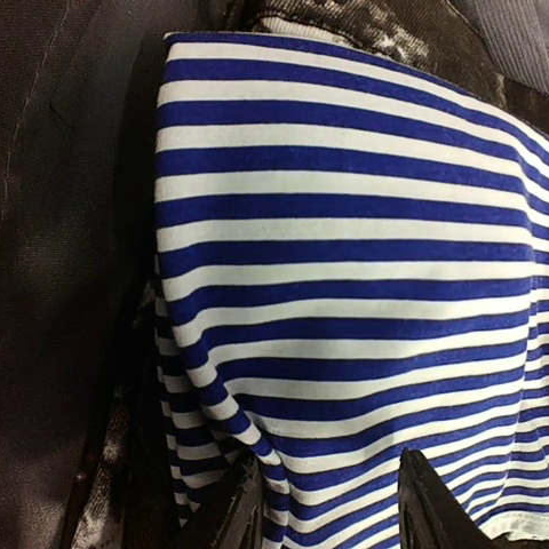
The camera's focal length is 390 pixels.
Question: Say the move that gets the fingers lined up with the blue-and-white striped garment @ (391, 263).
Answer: 0.014 metres right, 0.049 metres up.

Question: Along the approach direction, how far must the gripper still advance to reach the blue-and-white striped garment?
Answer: Approximately 0.021 metres.

